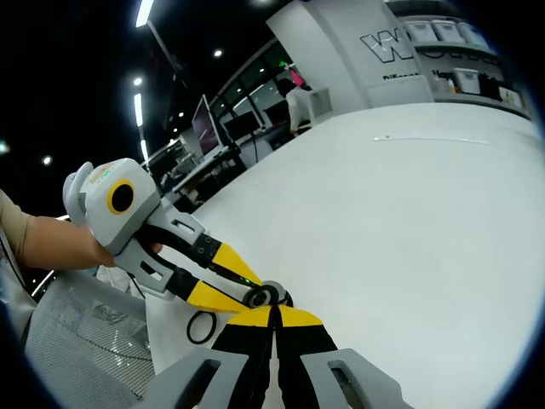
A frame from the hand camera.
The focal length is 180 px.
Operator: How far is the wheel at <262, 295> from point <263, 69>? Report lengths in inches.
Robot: Best guess: 153.0 in.
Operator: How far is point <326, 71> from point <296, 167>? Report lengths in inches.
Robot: Best guess: 79.9 in.
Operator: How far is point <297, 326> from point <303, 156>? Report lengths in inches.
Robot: Best guess: 18.0 in.
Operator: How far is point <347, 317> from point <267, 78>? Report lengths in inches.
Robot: Best guess: 151.9 in.
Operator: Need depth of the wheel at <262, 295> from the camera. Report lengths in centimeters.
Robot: The camera is 13.6 cm from the wheel at <262, 295>.
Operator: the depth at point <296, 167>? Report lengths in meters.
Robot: Depth: 0.421 m.
